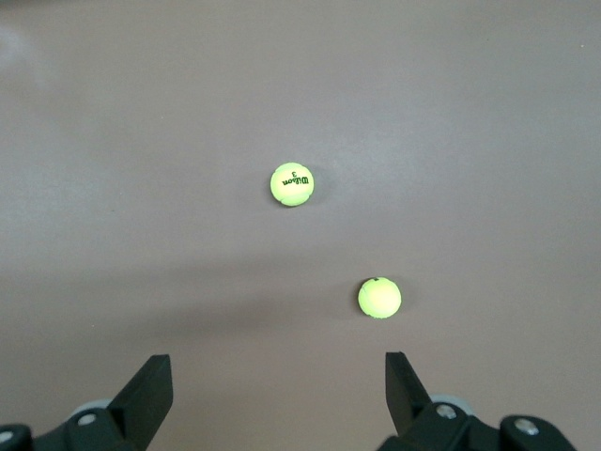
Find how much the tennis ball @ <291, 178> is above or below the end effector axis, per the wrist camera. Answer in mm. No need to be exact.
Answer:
Up 87 mm.
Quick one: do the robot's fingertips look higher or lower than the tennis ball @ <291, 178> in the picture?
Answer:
Lower.
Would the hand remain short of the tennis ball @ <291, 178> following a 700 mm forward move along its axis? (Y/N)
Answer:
N.
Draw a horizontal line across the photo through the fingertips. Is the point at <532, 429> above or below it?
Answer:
Below.
